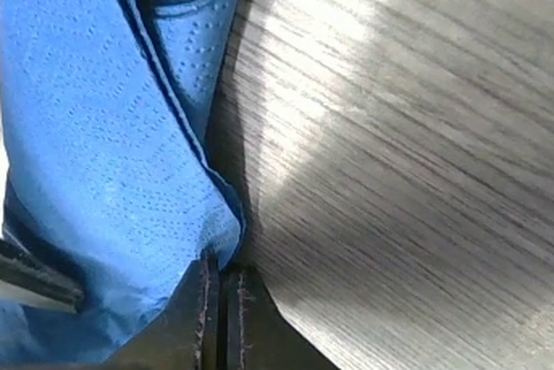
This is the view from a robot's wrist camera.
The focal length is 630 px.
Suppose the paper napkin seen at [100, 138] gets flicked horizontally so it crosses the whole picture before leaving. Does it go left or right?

Right

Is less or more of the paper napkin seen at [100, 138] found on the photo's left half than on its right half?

More

